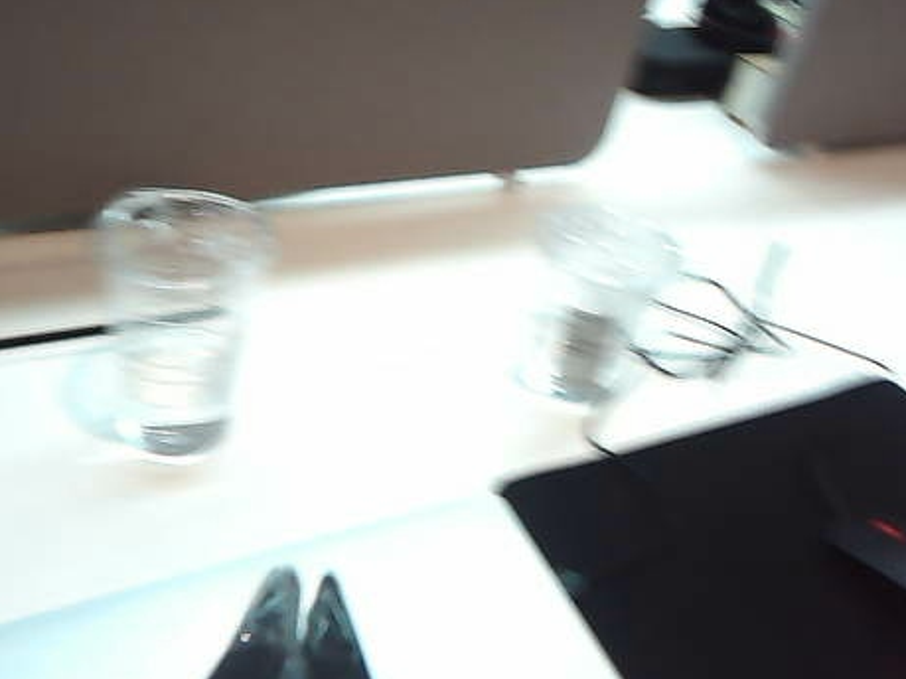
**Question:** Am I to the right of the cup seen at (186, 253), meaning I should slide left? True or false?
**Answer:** true

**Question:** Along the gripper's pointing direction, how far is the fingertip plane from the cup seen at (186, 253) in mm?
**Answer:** 346

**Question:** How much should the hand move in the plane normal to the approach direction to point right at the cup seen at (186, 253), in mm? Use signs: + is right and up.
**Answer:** -104, -153

